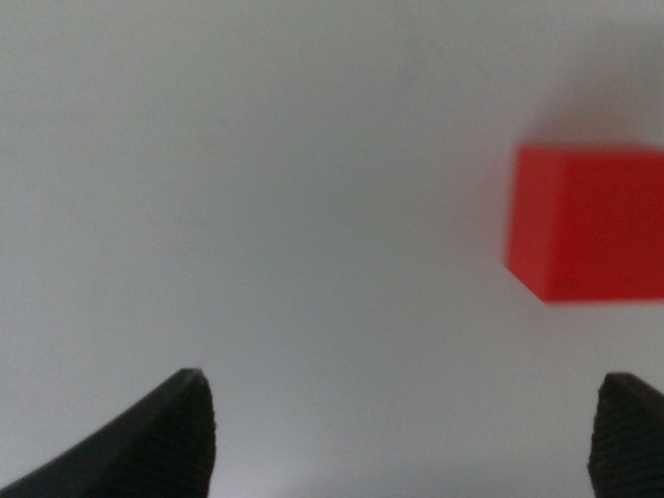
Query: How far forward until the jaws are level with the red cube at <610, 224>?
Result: around 8.8 cm
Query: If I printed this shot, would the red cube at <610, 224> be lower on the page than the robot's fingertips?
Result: nope
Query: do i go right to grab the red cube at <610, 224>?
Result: yep
